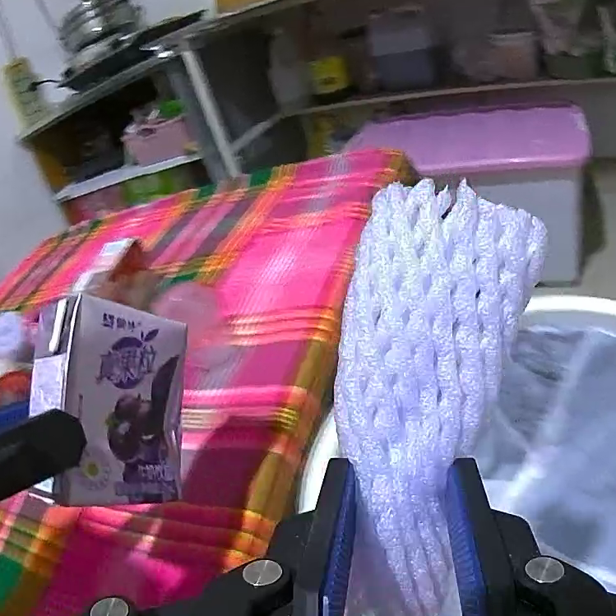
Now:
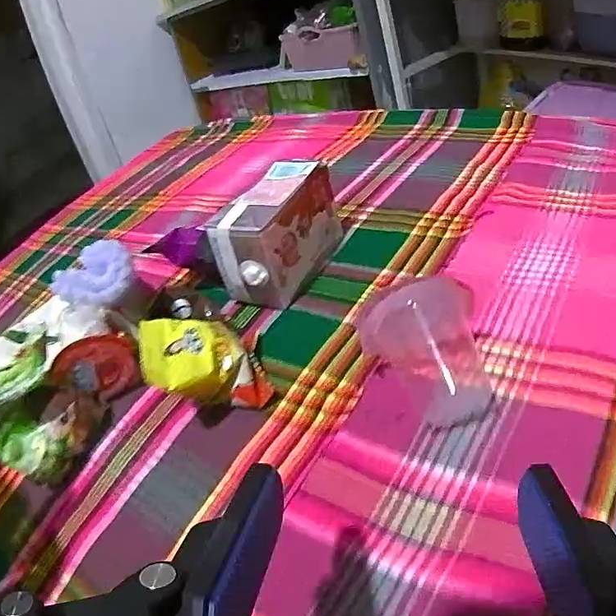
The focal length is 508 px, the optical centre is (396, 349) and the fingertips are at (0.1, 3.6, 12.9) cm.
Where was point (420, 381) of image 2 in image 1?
[196, 351]
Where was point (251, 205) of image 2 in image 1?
[93, 273]
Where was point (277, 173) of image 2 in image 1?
[107, 251]
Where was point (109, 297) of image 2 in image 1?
[14, 347]
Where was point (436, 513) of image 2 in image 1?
[203, 413]
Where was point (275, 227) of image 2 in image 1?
[105, 284]
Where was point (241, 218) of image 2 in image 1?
[88, 283]
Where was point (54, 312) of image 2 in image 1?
out of view
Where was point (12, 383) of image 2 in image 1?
out of view
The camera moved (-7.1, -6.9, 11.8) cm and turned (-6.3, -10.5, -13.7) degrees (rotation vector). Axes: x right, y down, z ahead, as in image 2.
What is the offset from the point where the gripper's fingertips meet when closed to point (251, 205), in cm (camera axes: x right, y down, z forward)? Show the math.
Same point in image 1: (93, 273)
Lens distortion: too large to triangulate
Depth by eye ≈ 23.7 cm
Right of the camera ≈ -7.2 cm
Down from the camera ≈ -7.1 cm
From the fingertips = (right, down, depth) − fingertips = (-7.2, -7.1, 23.7) − (0.1, 3.6, 12.9) = (-7.3, -10.7, 10.8) cm
If I closed now, would that point be between the fingertips? no
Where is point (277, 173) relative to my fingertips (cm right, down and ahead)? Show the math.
Same point in image 1: (107, 251)
Lens distortion: too large to triangulate
Depth by eye ≈ 26.4 cm
Right of the camera ≈ -6.6 cm
Down from the camera ≈ -9.8 cm
From the fingertips = (right, down, depth) − fingertips = (-6.6, -9.8, 26.4) − (0.1, 3.6, 12.9) = (-6.7, -13.4, 13.5) cm
If I closed now, would that point be between the fingertips? no
